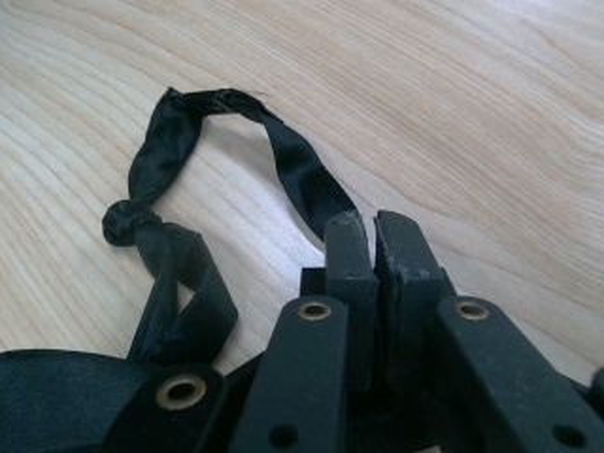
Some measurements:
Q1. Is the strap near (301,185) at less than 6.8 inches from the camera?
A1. Yep.

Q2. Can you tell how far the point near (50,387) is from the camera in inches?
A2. 3.4 inches.

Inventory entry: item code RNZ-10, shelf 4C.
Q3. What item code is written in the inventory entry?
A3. The item code is RNZ-10.

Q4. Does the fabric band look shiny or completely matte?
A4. It has a slight satiny sheen, with creases and twists along it.

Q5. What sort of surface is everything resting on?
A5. It is a pale surface with a wood-grain look.

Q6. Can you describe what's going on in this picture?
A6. A dark, twisted ribbon-like band with a knot in it lies in a loop on a light wood-grain surface. Black gripper jaws and arms with brass-coloured rings reach in from the bottom, and a piece of dark material shows in the lower left corner.

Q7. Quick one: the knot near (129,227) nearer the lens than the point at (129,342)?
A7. Nope.

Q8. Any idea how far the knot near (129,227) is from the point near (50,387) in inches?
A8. 2.0 inches.

